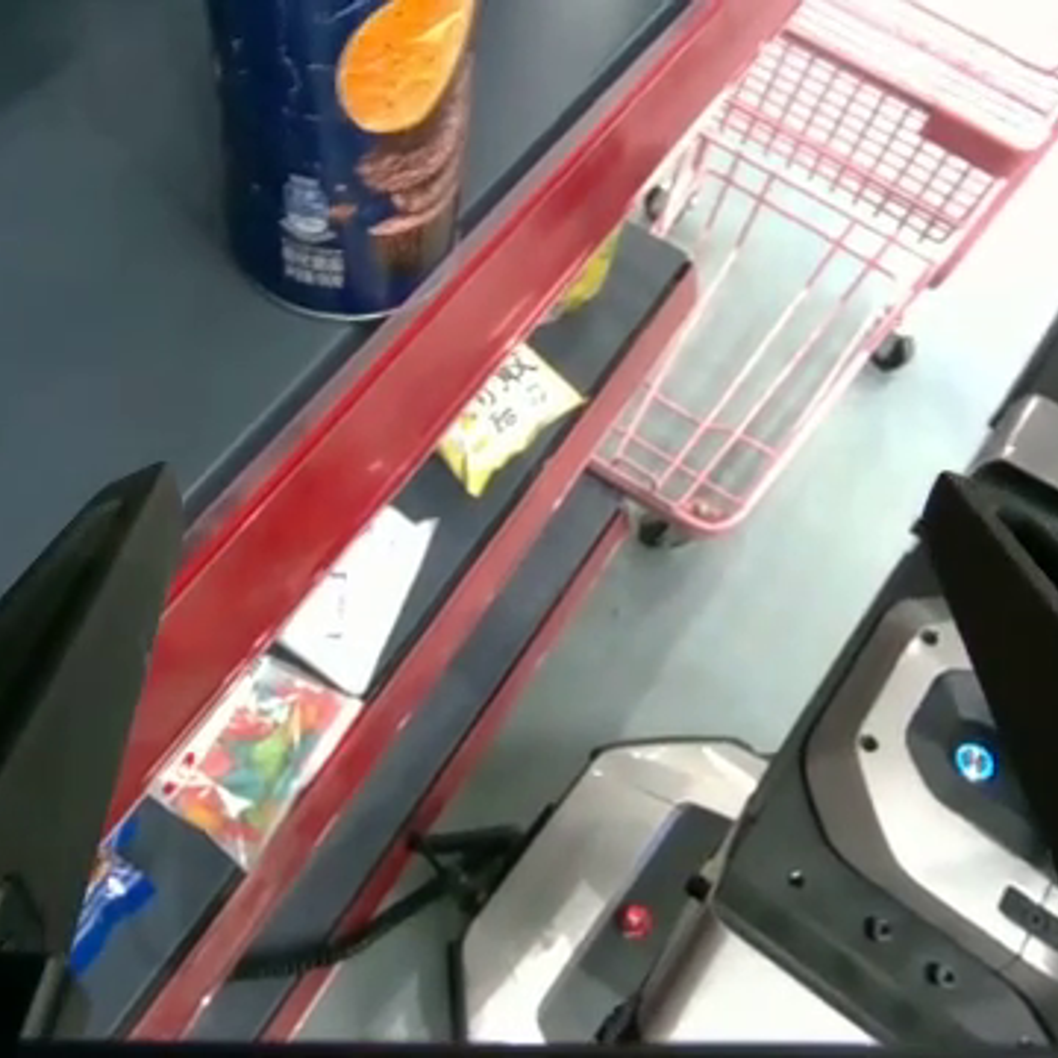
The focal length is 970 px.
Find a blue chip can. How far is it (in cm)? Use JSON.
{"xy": [342, 72], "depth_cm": 20.5}
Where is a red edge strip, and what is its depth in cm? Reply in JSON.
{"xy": [171, 1015], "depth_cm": 57.0}
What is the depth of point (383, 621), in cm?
67.0
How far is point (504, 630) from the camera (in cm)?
113.4
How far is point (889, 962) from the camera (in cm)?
36.2
